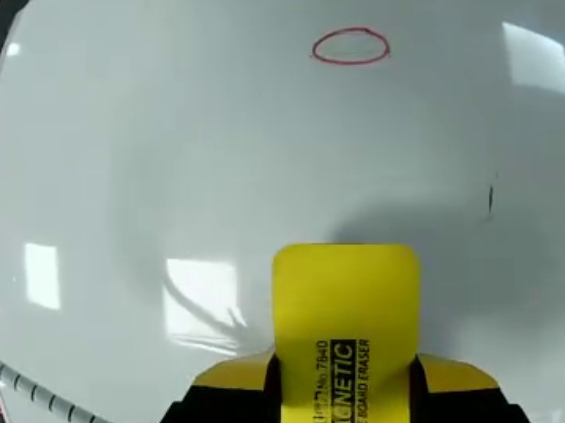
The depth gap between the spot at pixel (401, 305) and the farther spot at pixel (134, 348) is three inches.
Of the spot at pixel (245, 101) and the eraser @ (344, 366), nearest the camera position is the eraser @ (344, 366).
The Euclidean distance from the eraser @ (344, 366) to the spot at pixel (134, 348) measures six inches.
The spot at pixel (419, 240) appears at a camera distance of six inches.
